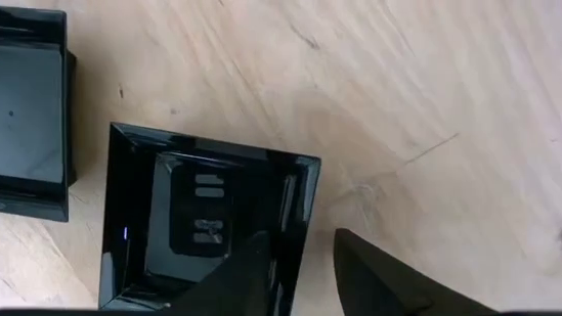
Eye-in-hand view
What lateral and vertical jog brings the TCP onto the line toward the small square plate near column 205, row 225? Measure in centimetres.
Left 3.0 centimeters, then up 0.5 centimeters
